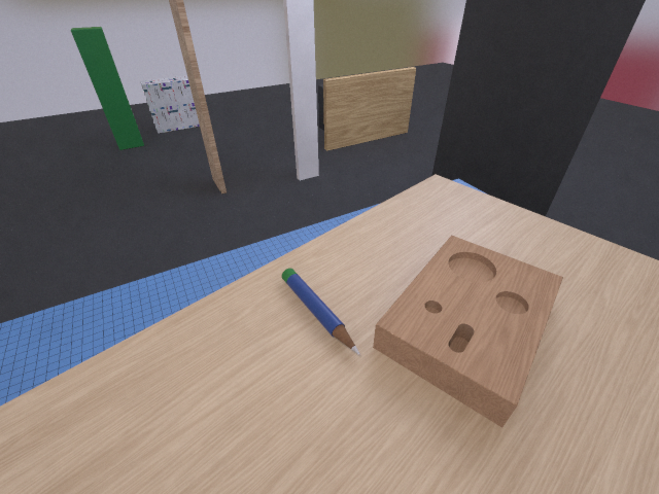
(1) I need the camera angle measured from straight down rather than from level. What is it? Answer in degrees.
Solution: 52
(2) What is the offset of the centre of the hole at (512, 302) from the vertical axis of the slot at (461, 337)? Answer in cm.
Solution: 6.8
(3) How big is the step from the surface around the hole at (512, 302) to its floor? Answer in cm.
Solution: 0.7
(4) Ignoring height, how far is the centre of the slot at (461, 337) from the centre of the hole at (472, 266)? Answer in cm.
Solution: 9.4
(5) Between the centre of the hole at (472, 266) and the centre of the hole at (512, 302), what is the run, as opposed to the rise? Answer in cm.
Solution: 5.2
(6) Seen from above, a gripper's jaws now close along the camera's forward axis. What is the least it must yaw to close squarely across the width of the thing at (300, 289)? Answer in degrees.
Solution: 55
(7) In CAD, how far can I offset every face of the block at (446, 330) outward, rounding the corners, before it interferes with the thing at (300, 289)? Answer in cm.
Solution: 1.6
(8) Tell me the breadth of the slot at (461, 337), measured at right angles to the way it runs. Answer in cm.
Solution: 1.3
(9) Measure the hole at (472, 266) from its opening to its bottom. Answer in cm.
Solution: 0.8
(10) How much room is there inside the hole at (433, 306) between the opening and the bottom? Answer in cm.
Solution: 0.9
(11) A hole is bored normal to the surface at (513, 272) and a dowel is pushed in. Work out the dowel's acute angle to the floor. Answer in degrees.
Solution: 90
